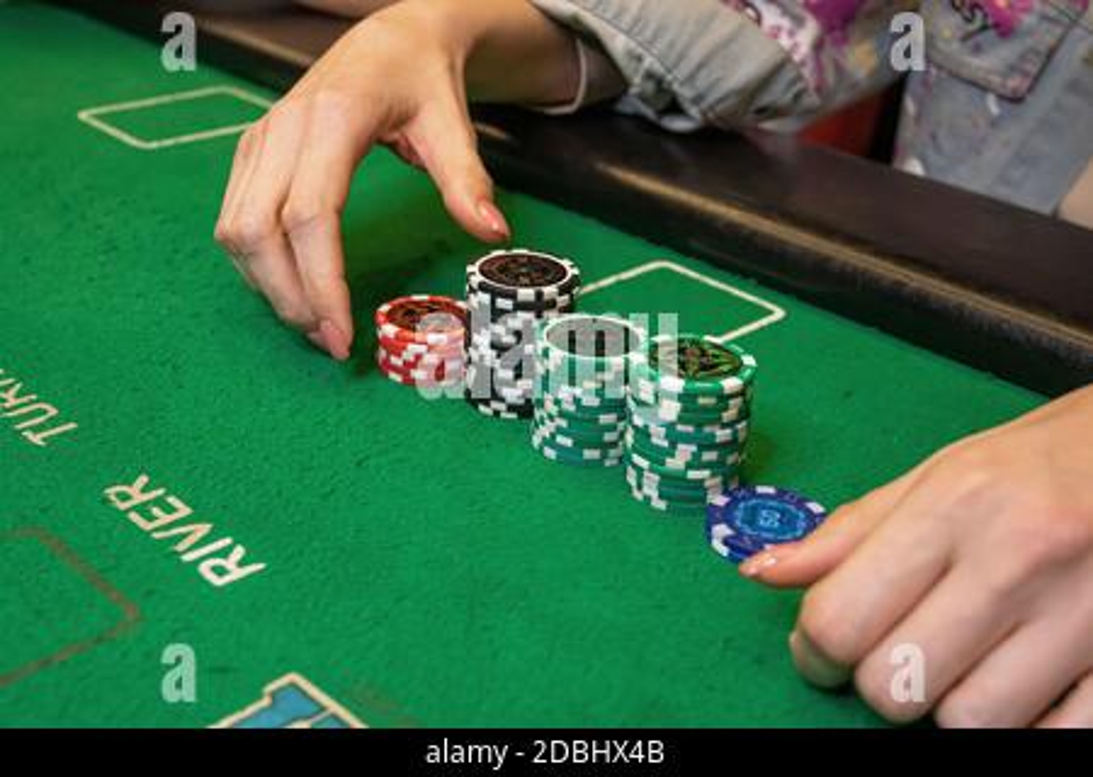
At full length, the single poker chip at (695, 365) measures close to 4.0 cm.
The estimate for the length of the blue poker chip at (759, 520) is 3.9 cm.
The stack of poker chips at (688, 421) is at a depth of 70.2 cm.
Width-wise, the stack of poker chips at (688, 421) comes in at 4.0 cm.
The estimated depth of the single poker chip at (695, 365) from the camera is 71.4 cm.
